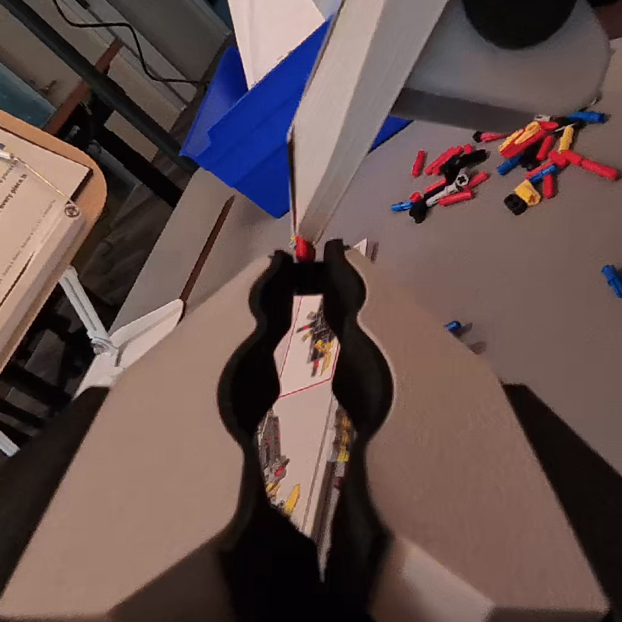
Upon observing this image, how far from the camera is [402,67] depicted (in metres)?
0.124

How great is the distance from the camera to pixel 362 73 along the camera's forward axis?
12.4 cm

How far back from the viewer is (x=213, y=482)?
7.9 cm

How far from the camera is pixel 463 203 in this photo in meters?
0.368

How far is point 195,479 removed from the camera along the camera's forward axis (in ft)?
0.260

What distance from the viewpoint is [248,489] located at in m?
0.077
